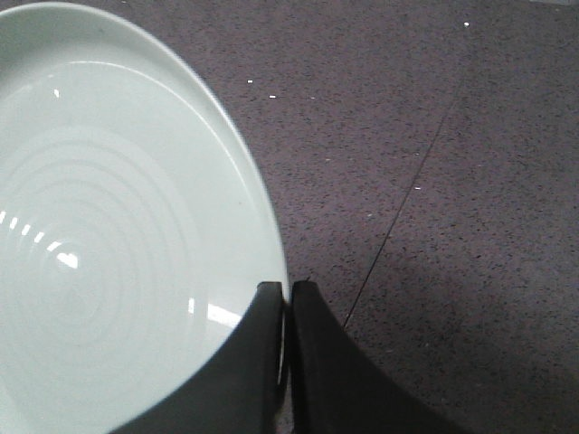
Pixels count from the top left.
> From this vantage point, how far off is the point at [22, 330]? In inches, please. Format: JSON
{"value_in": 6.9}
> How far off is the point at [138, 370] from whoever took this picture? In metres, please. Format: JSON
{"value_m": 0.162}
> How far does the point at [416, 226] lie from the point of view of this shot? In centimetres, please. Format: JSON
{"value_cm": 42.3}
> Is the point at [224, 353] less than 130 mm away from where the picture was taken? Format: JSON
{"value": true}
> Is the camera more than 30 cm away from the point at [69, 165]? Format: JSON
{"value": false}
